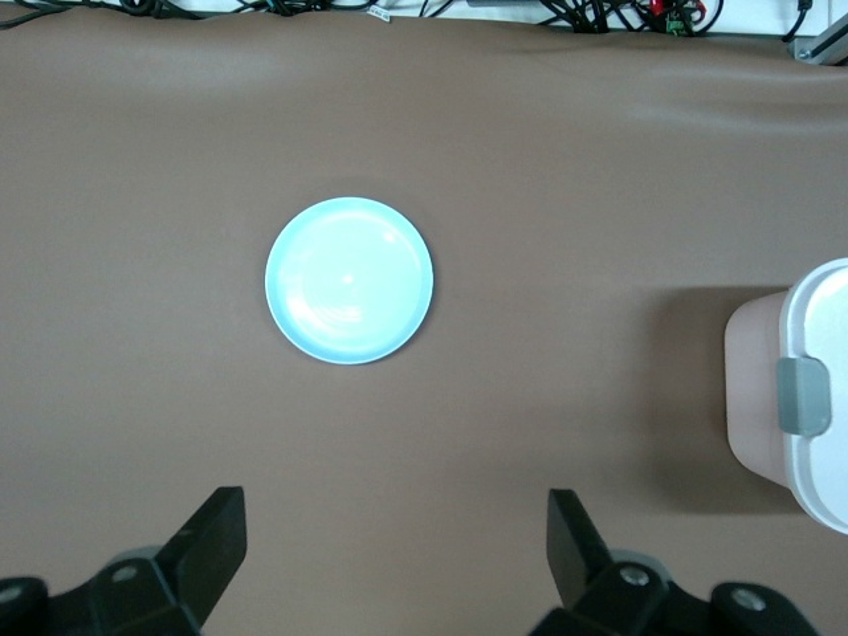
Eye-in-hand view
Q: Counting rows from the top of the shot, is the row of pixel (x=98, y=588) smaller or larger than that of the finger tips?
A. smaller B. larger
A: B
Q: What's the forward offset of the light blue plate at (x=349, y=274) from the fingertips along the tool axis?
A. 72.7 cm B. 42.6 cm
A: B
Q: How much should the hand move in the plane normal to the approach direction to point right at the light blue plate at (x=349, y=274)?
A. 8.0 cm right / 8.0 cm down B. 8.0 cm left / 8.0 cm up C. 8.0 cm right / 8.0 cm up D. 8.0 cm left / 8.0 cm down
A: B
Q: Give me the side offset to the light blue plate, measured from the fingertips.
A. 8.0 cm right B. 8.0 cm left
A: B
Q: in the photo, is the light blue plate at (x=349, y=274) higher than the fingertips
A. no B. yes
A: B
